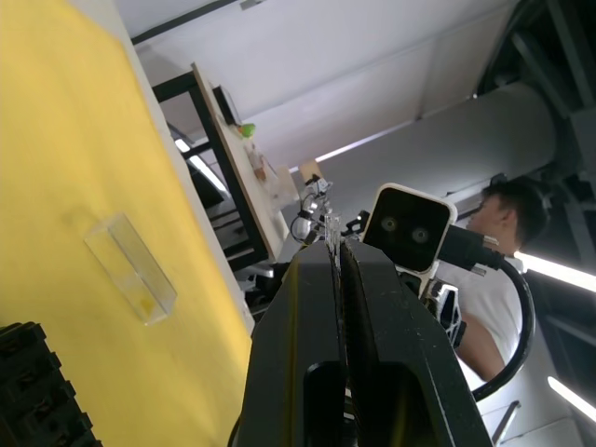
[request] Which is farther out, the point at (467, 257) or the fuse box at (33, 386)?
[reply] The point at (467, 257) is deeper.
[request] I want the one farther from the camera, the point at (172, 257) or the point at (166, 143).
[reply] The point at (166, 143) is further away.
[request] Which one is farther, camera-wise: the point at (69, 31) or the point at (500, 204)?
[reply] Looks like the point at (500, 204).
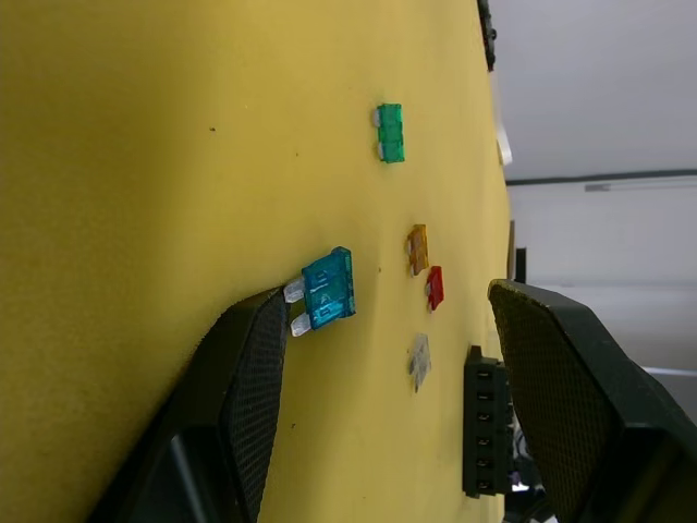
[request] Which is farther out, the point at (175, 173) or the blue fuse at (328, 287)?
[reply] The blue fuse at (328, 287) is deeper.
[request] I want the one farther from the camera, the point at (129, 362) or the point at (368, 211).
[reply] The point at (368, 211) is further away.
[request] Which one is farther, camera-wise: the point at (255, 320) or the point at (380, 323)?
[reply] Looks like the point at (380, 323).
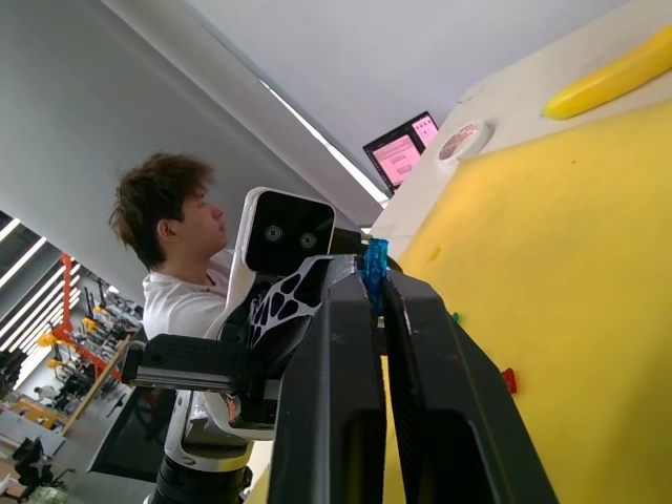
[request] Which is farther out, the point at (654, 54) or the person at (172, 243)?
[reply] The person at (172, 243) is deeper.
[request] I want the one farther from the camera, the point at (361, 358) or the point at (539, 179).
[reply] The point at (539, 179) is further away.
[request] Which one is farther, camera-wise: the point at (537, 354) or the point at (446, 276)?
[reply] Looks like the point at (446, 276).
